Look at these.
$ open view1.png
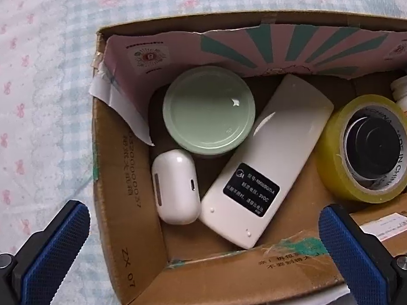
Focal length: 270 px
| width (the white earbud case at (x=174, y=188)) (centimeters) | 3.6 |
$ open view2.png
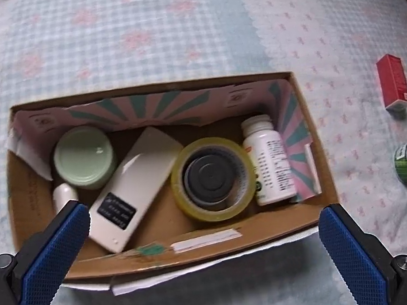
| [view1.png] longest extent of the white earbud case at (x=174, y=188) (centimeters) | 6.0 |
